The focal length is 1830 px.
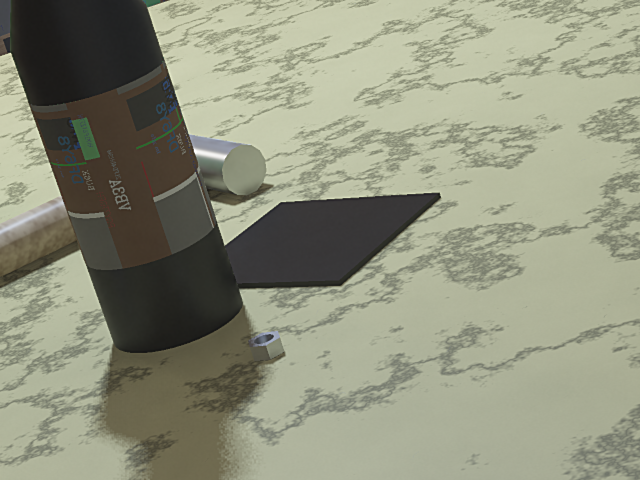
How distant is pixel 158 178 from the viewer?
2.500 feet

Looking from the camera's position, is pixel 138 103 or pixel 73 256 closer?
pixel 138 103

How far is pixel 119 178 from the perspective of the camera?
75.7 centimetres

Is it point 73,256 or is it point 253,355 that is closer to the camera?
point 253,355

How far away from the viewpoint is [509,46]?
1078 mm

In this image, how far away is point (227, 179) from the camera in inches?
37.23

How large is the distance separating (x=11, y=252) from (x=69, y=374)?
0.16 metres

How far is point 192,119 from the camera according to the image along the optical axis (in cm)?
112.9

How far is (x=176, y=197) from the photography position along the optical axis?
30.24 inches

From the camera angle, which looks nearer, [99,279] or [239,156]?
[99,279]

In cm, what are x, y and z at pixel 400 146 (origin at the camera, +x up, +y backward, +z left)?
(4.9, -95.7, -4.2)

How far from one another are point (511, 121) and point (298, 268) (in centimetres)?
17.8

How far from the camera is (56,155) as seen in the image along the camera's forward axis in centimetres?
76.4

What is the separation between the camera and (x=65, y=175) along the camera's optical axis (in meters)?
0.77

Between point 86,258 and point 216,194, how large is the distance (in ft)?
0.64

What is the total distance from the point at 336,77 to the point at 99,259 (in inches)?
14.94

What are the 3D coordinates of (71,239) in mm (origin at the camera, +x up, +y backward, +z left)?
(0, -952, 129)
